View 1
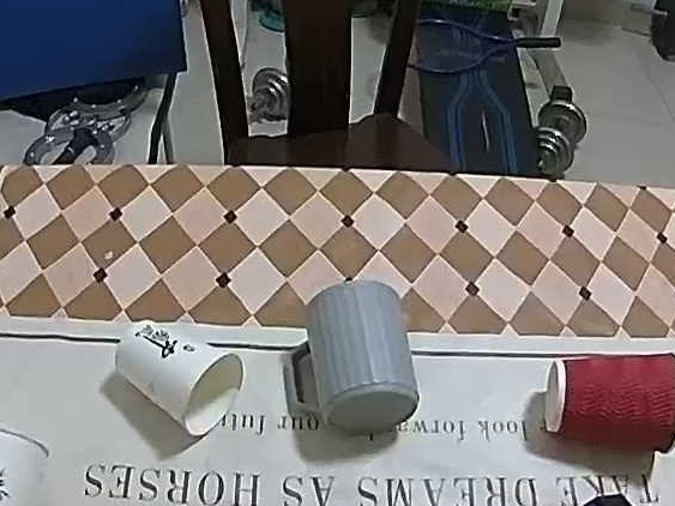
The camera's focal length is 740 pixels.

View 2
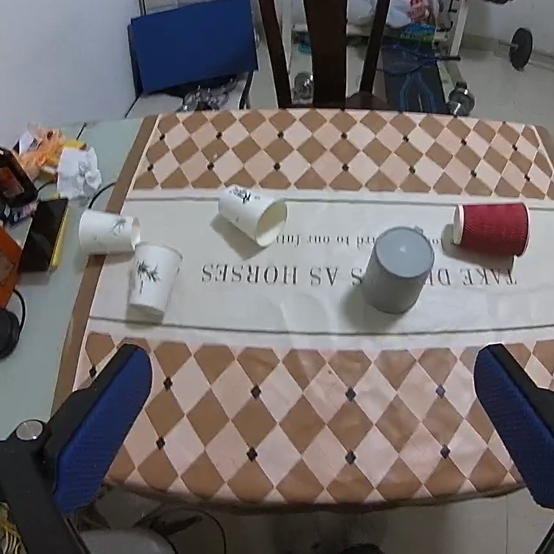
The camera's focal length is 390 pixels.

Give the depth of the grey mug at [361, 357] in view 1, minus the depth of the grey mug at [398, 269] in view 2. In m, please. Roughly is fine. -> 0.10 meters
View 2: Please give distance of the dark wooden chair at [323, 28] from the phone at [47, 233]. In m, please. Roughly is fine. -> 0.97 meters
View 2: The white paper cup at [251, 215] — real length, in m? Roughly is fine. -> 0.10 meters
